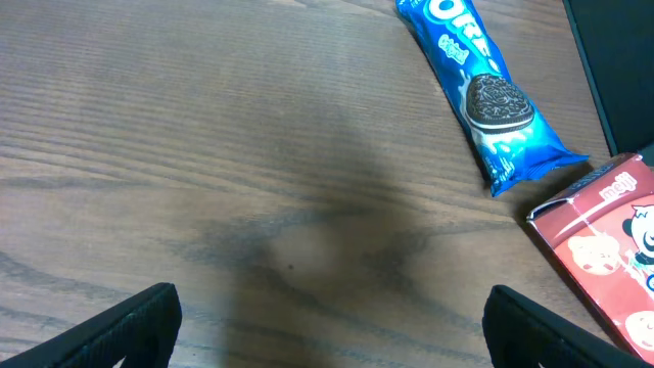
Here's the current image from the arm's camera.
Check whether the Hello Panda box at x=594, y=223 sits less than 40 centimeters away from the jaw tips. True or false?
True

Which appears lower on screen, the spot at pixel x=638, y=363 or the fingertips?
The spot at pixel x=638, y=363

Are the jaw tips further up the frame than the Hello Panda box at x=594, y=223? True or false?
False

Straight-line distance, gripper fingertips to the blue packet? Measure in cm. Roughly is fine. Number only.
16

